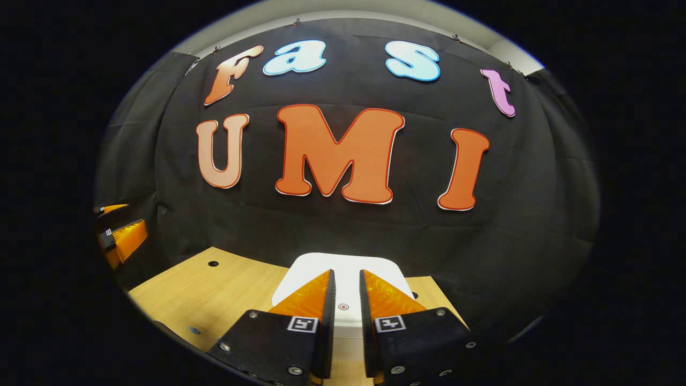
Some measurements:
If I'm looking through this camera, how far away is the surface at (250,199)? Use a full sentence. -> In camera coordinates, the surface at (250,199) has a depth of 512 millimetres.
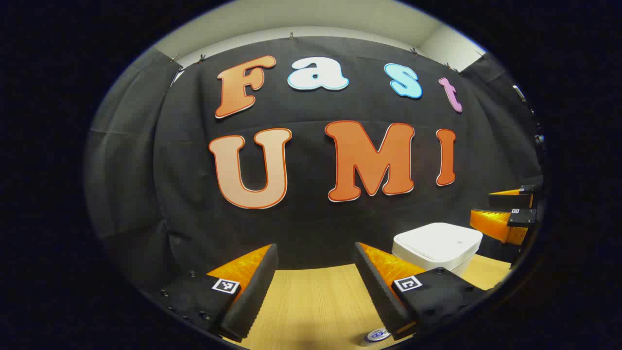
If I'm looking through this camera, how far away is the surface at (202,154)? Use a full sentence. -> In camera coordinates, the surface at (202,154) has a depth of 495 millimetres.
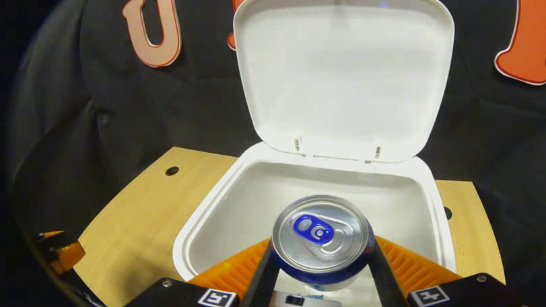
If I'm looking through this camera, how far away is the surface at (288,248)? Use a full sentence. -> In camera coordinates, the surface at (288,248) has a depth of 118 millimetres.
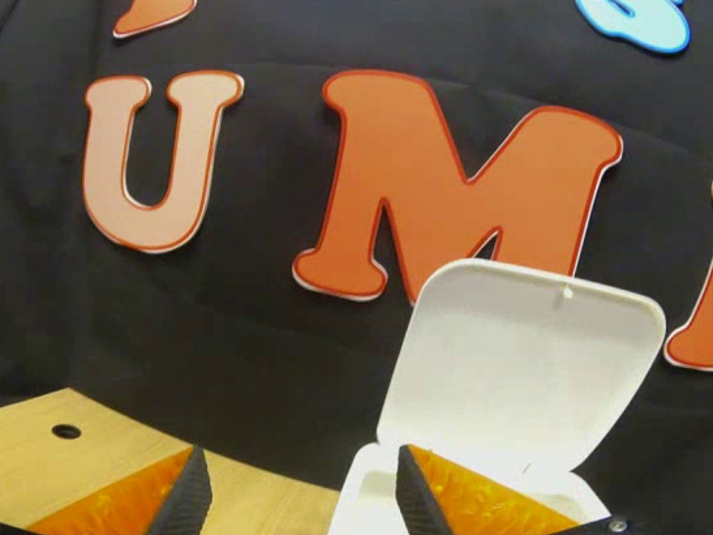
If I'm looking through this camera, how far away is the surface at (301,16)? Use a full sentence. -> In camera coordinates, the surface at (301,16) has a depth of 465 millimetres.
